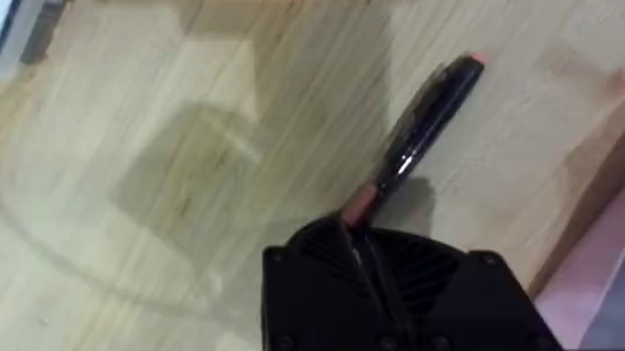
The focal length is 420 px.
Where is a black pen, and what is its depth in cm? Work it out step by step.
Pixel: (433, 107)
Opposite edges: (396, 126), (427, 150)
Apparent size = sqrt((427 - 396)^2 + (150 - 126)^2) = 39 px
Physical size: about 1.8 cm
Distance = focal length * physical size / apparent size = 420 * 1.8 / 39 = 19.4 cm
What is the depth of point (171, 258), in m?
0.210
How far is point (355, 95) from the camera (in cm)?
18.7
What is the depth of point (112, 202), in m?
0.199
